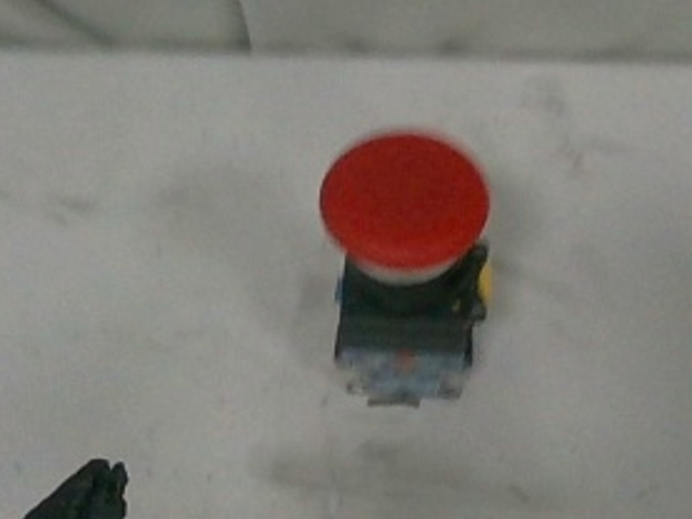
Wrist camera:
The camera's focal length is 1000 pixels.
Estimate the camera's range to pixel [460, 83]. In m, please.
0.337 m
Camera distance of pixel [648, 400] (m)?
0.271 m
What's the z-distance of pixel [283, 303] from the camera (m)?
0.294 m
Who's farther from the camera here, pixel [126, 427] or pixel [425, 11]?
Pixel [425, 11]
